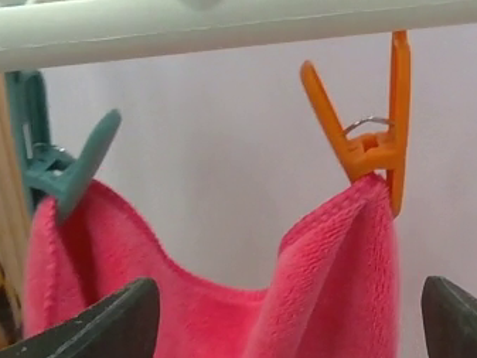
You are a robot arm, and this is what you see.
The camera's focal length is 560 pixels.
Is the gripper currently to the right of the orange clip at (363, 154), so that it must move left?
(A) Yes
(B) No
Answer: (B)
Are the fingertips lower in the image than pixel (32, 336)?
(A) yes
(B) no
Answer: (B)
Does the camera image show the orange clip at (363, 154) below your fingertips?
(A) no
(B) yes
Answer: (A)
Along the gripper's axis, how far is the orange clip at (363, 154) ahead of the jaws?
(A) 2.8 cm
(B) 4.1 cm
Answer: (B)
